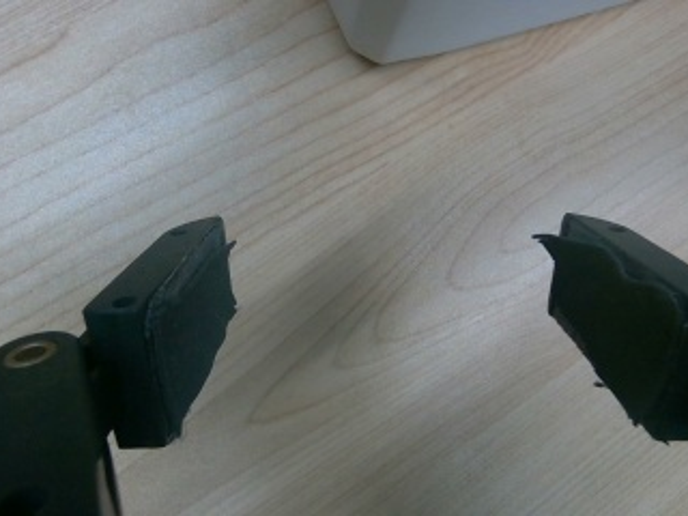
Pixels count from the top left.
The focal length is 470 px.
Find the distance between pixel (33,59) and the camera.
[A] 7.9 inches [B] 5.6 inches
[B]
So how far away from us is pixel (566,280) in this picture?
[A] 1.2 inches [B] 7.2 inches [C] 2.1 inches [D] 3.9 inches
[D]
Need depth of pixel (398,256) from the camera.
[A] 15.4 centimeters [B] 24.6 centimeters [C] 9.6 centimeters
[A]
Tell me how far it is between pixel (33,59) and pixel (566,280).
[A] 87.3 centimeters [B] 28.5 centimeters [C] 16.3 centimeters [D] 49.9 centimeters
[C]
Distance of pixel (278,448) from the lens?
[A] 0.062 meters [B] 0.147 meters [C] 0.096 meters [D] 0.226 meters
[B]
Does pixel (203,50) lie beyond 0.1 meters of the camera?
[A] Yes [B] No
[A]
